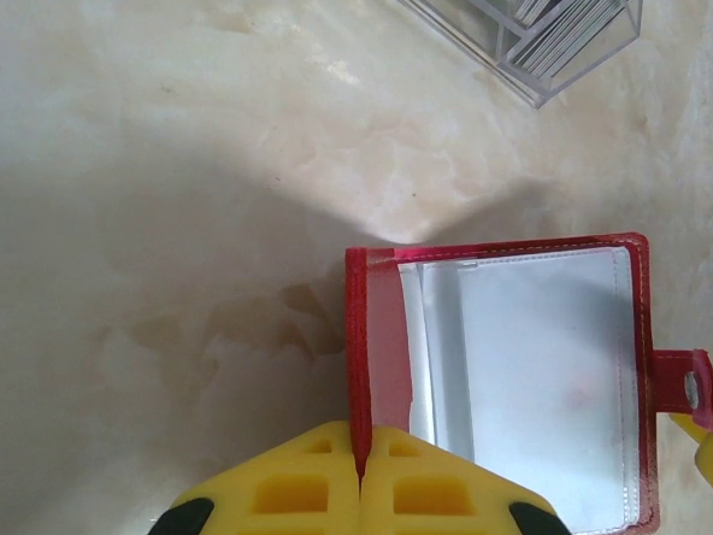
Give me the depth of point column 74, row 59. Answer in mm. That's 95 mm.
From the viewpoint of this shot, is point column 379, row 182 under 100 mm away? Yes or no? no
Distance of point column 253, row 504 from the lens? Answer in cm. 6.6 cm.
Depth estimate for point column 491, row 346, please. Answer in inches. It's 5.5 in away.
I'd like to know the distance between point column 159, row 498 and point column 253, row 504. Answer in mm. It's about 49 mm.
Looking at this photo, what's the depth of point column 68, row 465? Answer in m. 0.091 m, roughly.
